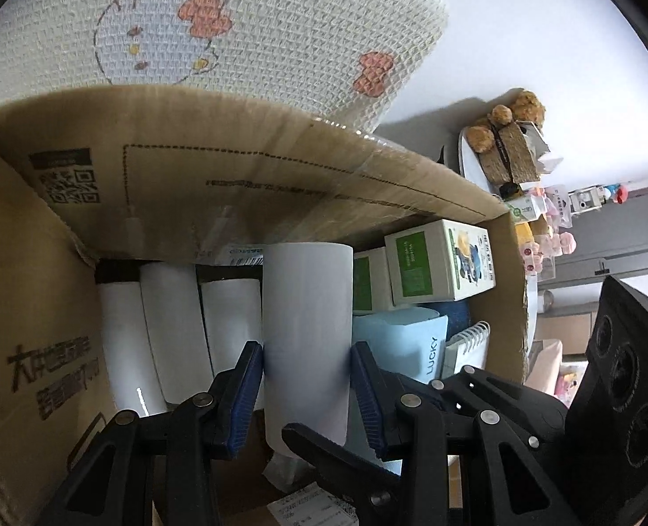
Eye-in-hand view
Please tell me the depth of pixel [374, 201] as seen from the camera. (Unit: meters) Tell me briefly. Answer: Approximately 0.124m.
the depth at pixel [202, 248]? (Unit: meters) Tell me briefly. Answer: About 0.132m from the camera.
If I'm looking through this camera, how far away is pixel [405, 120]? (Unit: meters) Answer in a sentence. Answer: Pixel [405, 120] sits about 0.558m away.
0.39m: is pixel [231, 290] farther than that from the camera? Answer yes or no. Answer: No.
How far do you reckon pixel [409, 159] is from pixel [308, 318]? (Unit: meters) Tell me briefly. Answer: Somewhere around 0.074m.
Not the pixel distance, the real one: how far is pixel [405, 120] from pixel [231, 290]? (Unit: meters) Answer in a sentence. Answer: My estimate is 0.577m.
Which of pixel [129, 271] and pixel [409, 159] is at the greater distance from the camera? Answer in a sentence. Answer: Pixel [129, 271] is further away.
